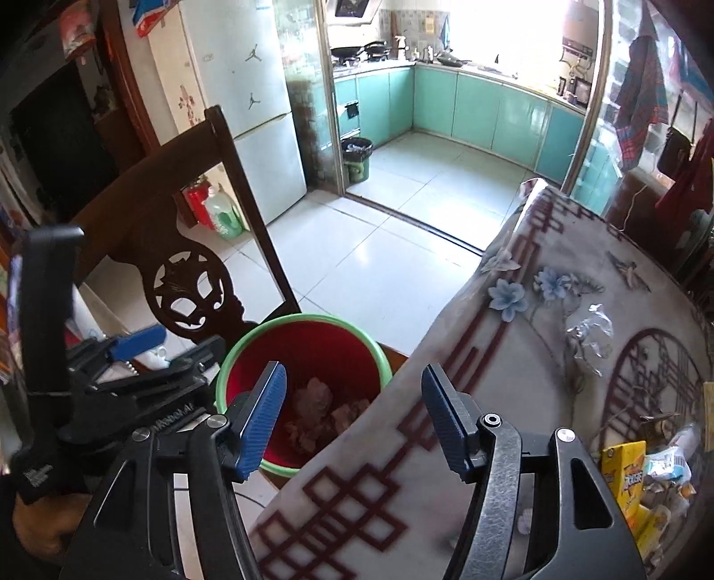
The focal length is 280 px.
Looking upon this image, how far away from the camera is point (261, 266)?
1.445 meters

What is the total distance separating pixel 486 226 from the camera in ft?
4.952

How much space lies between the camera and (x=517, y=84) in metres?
1.431

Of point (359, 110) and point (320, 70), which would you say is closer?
point (320, 70)

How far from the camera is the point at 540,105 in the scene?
4.641 feet

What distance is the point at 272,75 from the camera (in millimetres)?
1054

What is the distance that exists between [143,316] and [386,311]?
1.384m

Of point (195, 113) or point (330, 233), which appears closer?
point (195, 113)

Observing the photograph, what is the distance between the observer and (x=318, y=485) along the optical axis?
0.699ft

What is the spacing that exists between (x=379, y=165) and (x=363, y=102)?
540 millimetres

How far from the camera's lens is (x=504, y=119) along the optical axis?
1.755 m

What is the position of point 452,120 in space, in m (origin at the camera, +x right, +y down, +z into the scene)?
(0.959, -1.640, 2.111)

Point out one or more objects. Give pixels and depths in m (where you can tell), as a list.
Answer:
- yellow box (625, 478)
- crumpled clear wrapper (589, 330)
- flowered cloth (513, 379): 0.254 m

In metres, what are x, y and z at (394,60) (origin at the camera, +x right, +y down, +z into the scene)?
(0.378, -2.079, 1.781)

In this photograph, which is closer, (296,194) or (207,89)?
(207,89)

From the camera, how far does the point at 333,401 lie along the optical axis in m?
0.525

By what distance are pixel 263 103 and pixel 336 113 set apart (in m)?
0.417

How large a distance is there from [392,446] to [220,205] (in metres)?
1.619
